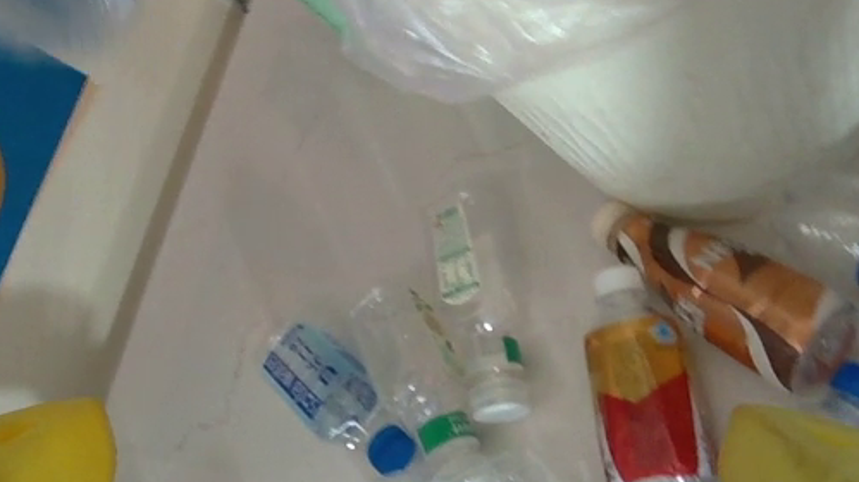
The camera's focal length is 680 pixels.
The correct sideways move for the gripper to avoid the red-labelled bottle near <644, 405> is to the left.
Best lateral move for the gripper to clear the brown-labelled bottle near <735, 303>: left.
Sliding the brown-labelled bottle near <735, 303> over to the red-labelled bottle near <644, 405> would move it in the image in this vertical direction: down.
